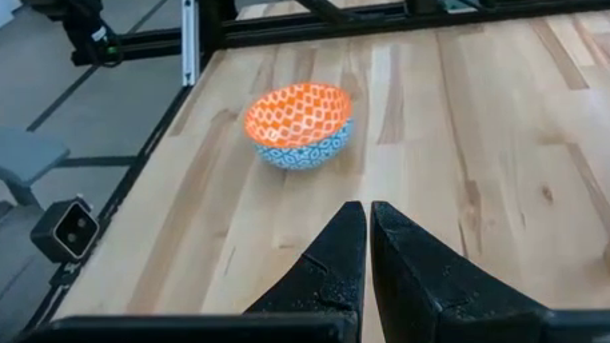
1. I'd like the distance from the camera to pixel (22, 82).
Approx. 120.4 in.
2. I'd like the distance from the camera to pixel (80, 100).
Approx. 105.9 in.
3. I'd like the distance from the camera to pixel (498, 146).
Approx. 17.8 in.
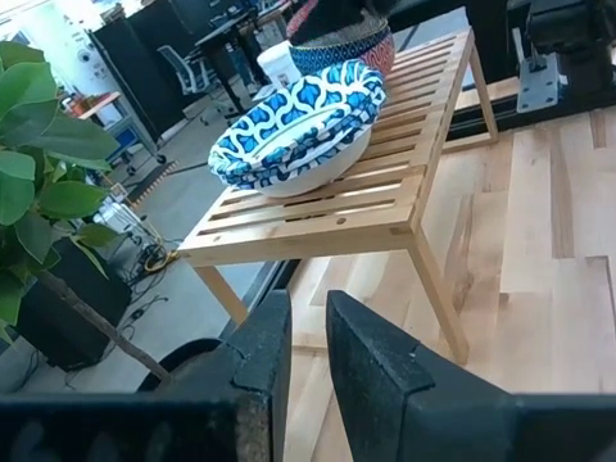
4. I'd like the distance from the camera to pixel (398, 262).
Approx. 20.7 in.
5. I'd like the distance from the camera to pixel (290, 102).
Approx. 18.6 in.
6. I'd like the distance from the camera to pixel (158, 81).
Approx. 213.4 in.
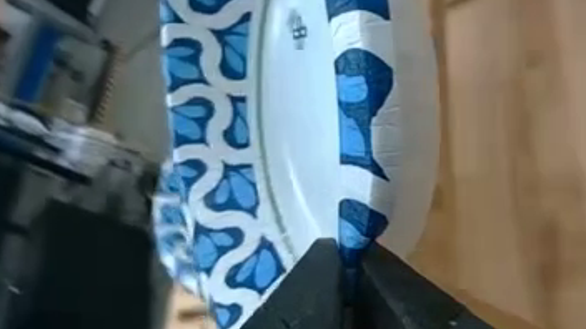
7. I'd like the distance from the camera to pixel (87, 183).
Approx. 145.1 in.
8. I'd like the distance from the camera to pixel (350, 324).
Approx. 3.7 in.
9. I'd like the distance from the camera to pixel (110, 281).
Approx. 100.1 in.
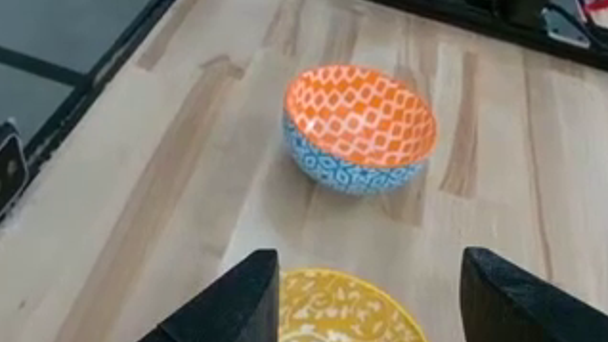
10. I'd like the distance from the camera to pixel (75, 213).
Approx. 16.6 in.
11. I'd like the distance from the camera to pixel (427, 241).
Approx. 18.4 in.
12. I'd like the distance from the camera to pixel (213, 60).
Approx. 22.8 in.
